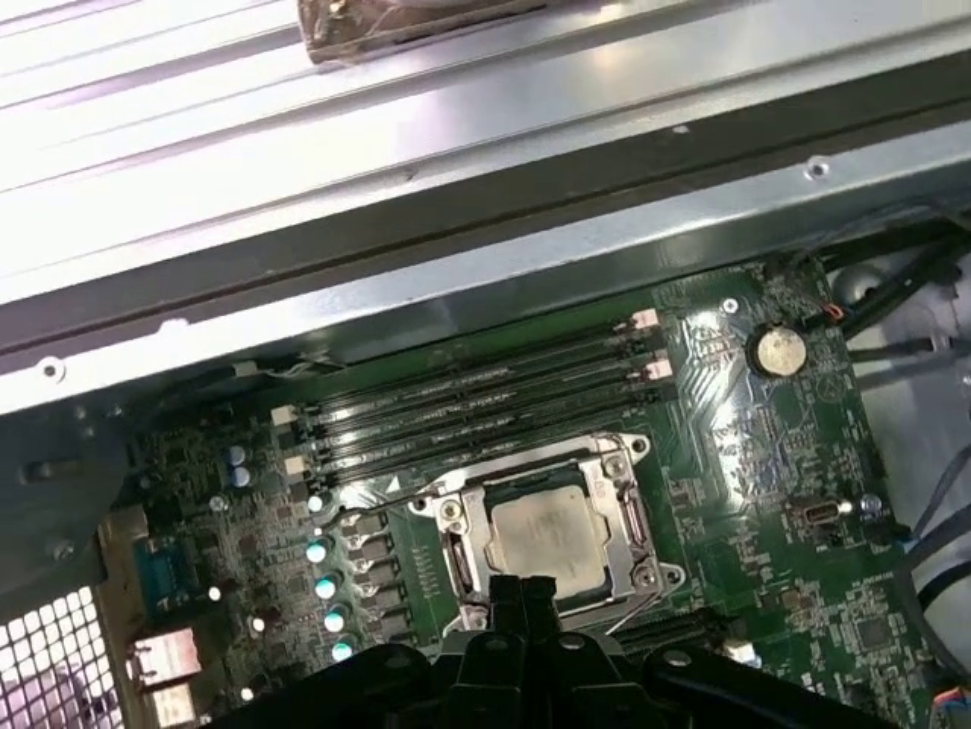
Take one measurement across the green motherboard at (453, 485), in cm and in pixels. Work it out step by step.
Actual size: about 30.8 cm
Opposite edges: (144, 478), (885, 496)
Size in pixels = sqrt((885 - 144)^2 + (496 - 478)^2) = 741 px
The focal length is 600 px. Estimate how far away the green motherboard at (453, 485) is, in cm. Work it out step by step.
Distance from the camera = focal length * actual size / size in pixels = 600 * 30.8 / 741 = 24.9 cm
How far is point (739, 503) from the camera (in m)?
0.249
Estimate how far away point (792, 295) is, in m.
0.252
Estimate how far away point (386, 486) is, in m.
0.250
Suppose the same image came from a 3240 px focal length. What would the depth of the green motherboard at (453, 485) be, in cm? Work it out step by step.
Distance from the camera = focal length * actual size / size in pixels = 3240 * 30.8 / 741 = 134.7 cm
